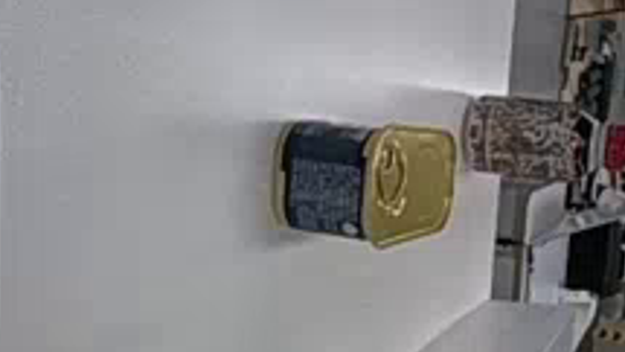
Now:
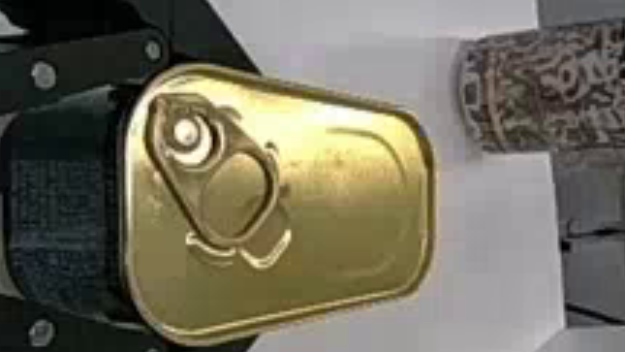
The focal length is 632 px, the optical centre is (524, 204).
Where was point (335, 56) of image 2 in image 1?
[418, 103]
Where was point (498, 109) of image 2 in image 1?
[491, 144]
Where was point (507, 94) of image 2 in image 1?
[498, 136]
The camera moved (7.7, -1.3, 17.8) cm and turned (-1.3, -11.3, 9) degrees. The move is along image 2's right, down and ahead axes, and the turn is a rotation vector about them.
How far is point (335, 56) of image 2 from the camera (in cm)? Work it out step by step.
In image 1: (418, 103)
Lens distortion: small
Without the rotation = (418, 103) rotated by (1.3, 11.3, -9) degrees = (528, 98)
Shift in x = 528 − 335 = 193 px
Pixels from centre = 528 − 524 = 4 px
Depth = (focal length × move right − pixels from centre × move ahead) / shift = (632 × 7.7 − 4 × 17.8) / 193 = (4866.4 − 71.2) / 193 = 4795.2 / 193 = 24.8 cm
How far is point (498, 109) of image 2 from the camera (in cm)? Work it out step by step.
In image 1: (491, 144)
Lens distortion: small
Without the rotation = (491, 144) rotated by (1.3, 11.3, -9) degrees = (606, 125)
Shift in x = 606 − 498 = 108 px
Pixels from centre = 606 − 524 = 82 px
Depth = (focal length × move right − pixels from centre × move ahead) / shift = (632 × 7.7 − 82 × 17.8) / 108 = (4866.4 − 1459.6) / 108 = 3406.8 / 108 = 31.5 cm
